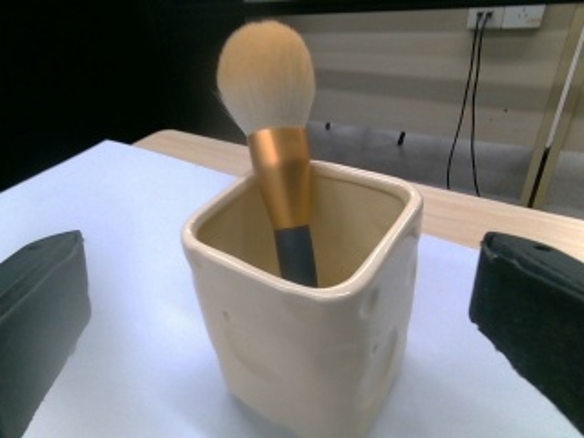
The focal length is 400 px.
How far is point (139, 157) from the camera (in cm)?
50.7
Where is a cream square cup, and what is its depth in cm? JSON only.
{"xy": [309, 342], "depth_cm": 13.7}
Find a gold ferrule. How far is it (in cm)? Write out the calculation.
Location: (278, 143)
Edges: (275, 127), (292, 226)
Size in pixels = √((292 − 275)² + (226 − 127)²) = 100 px
True size ≈ 4.5 cm
Distance from the camera = focal length × true size / size in pixels = 400 × 4.5 / 100 = 18.0 cm
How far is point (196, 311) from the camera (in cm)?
27.4
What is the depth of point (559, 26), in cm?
100.5
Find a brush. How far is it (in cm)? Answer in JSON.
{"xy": [265, 75], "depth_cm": 16.7}
